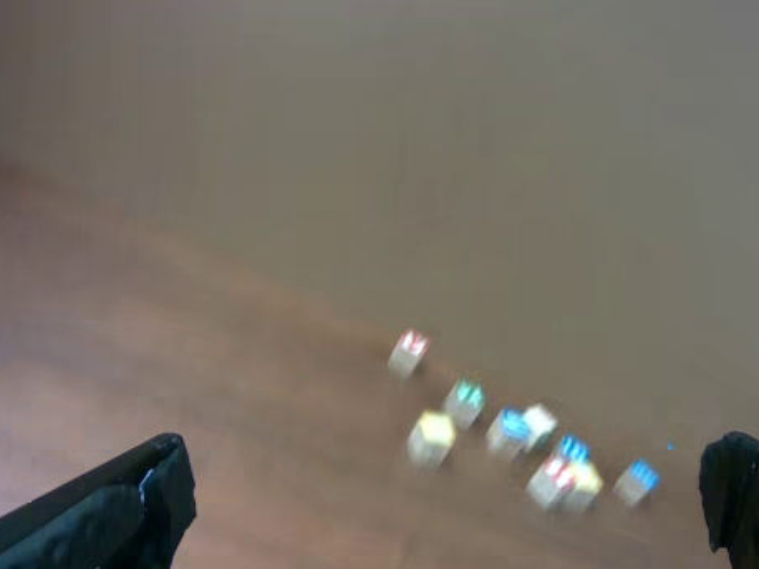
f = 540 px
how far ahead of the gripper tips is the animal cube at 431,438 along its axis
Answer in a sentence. The gripper's remaining advance to be level with the animal cube at 431,438 is 304 millimetres.
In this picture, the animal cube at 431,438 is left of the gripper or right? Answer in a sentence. For alignment with the animal cube at 431,438, the direction of travel is left.
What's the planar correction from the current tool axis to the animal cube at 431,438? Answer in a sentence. Aligning the claw with the animal cube at 431,438 in gripper coordinates takes 24 millimetres to the left and 282 millimetres down.
